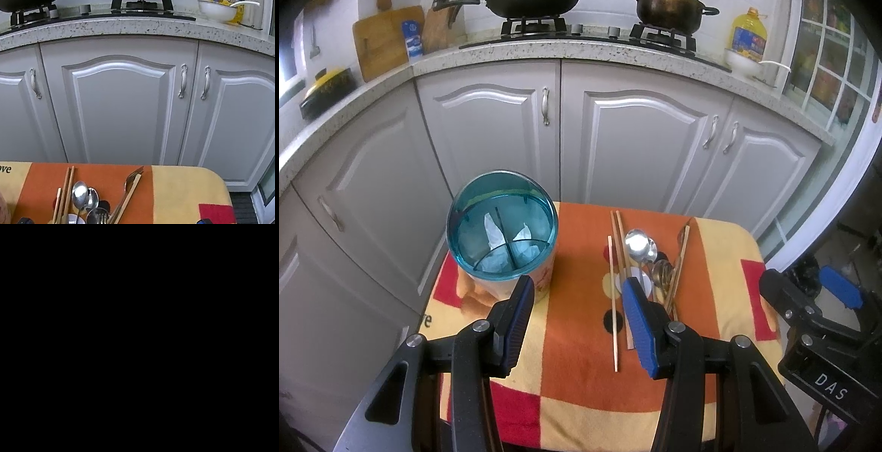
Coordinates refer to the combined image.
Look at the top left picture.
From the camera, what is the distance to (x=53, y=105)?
25.37 inches

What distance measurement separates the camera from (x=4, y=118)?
0.663m

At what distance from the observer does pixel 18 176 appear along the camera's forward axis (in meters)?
0.370

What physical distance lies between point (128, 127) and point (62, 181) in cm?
35.3

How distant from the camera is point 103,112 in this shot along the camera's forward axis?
2.159 feet

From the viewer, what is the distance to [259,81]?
57.9cm

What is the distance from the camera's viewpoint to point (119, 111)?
656 mm

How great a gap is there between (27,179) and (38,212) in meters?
0.091

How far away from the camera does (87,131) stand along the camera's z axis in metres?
0.698

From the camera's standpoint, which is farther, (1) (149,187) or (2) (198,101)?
(2) (198,101)

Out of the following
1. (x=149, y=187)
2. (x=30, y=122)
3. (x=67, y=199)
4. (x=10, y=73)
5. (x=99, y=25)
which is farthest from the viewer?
(x=30, y=122)

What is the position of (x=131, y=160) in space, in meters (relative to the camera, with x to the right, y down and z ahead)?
(-0.023, 0.187, 0.772)

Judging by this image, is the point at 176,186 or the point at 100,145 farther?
the point at 100,145

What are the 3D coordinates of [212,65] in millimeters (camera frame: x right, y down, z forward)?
(220, -147, 565)

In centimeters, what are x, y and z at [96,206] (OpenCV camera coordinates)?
(-6.9, 16.0, 31.6)

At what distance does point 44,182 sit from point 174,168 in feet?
0.888

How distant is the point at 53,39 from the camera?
501 millimetres

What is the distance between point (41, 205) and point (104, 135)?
40.7cm

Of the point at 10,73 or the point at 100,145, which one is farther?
the point at 100,145

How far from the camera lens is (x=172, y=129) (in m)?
0.691

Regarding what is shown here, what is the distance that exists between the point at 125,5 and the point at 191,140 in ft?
1.939

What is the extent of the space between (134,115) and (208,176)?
0.334 meters

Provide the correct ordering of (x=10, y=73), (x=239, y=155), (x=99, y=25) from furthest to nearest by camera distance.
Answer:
(x=239, y=155) > (x=10, y=73) > (x=99, y=25)
